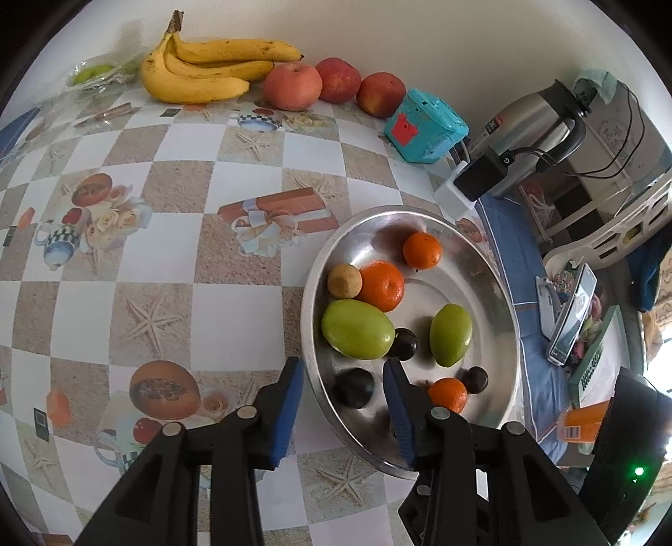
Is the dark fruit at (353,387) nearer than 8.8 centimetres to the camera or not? nope
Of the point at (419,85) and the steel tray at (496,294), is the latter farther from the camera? nope
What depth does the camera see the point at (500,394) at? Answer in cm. approximately 21.0 centimetres
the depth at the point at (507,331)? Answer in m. approximately 0.235 metres
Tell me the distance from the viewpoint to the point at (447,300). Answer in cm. approximately 24.7 centimetres
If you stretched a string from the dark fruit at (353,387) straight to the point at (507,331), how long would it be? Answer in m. approximately 0.187 metres
